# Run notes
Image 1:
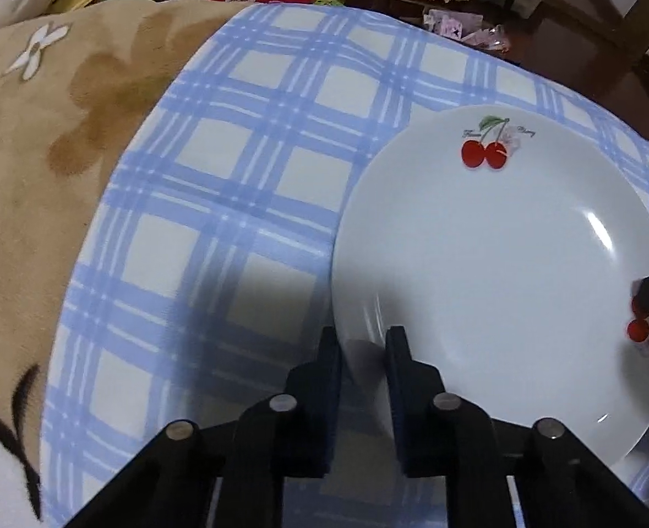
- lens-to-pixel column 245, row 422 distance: 7.3 centimetres.
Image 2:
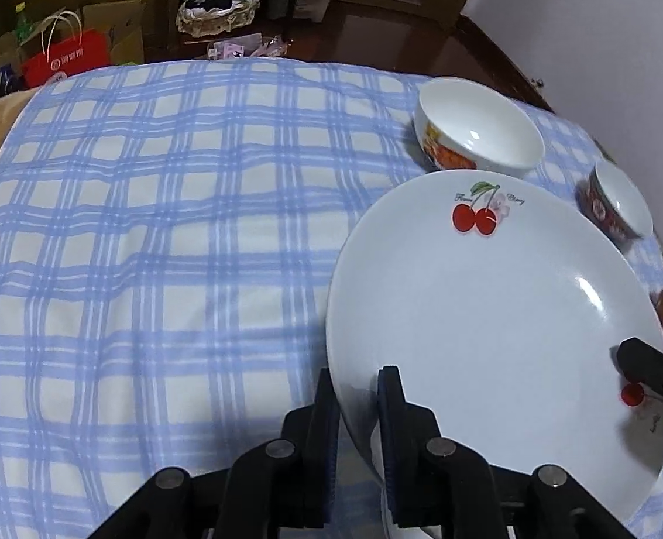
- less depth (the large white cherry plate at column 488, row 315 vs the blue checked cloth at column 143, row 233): The large white cherry plate.
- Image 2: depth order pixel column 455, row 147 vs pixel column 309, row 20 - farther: Pixel column 309, row 20.
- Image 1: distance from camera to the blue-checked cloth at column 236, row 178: 14.0 centimetres.
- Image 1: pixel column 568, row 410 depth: 11.9 centimetres.
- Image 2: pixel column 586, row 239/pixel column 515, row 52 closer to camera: Pixel column 586, row 239.
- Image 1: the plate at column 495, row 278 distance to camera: 14.0 centimetres.
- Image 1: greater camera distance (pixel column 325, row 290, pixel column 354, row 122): Pixel column 354, row 122.
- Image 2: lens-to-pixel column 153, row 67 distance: 33.6 centimetres.
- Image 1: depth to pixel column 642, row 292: 12.4 centimetres.
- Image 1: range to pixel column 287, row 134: 15.0 centimetres.
